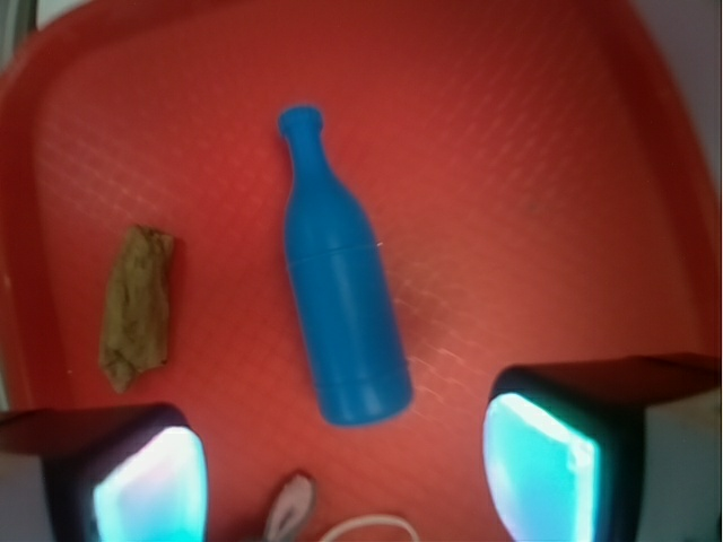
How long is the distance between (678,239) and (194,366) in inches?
8.12

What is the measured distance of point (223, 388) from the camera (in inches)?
5.73

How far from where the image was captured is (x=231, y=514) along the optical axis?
0.142 metres

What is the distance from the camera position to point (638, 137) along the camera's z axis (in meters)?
0.149

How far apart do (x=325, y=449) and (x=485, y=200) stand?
0.117 meters

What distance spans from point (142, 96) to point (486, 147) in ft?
0.481

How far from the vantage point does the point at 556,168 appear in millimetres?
149

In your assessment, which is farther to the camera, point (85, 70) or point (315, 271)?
point (85, 70)

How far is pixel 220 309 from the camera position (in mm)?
147

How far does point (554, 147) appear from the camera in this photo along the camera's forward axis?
0.492 feet

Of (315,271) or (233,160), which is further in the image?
(233,160)

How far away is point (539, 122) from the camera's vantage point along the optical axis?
15.1cm

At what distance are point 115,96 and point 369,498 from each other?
0.198 metres

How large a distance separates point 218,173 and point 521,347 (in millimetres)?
140

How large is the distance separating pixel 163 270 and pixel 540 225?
0.492 feet

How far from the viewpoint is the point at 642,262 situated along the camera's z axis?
5.76 inches

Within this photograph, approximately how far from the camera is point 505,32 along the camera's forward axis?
0.503 feet

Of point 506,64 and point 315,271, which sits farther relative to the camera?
point 506,64

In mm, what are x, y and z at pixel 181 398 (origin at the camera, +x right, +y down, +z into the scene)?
(-64, 48, 145)

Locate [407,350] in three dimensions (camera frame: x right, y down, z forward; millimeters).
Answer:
(25, 29, 145)

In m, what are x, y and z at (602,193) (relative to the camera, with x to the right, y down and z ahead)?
(0.107, -0.034, 0.148)
